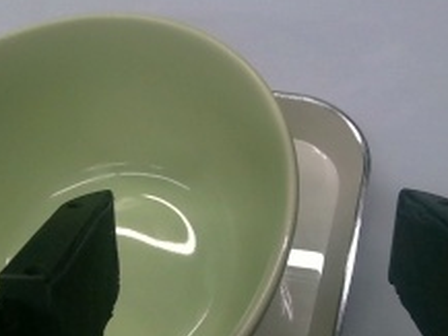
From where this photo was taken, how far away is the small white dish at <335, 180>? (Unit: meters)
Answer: about 0.171m
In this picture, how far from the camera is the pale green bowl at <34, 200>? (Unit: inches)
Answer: about 6.2in
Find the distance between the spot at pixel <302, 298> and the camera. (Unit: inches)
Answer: about 5.8in
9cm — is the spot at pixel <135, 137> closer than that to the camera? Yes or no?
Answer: no
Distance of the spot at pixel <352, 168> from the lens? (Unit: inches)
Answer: about 6.5in
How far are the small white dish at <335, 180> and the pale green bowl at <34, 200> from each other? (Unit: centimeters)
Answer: about 11.1cm
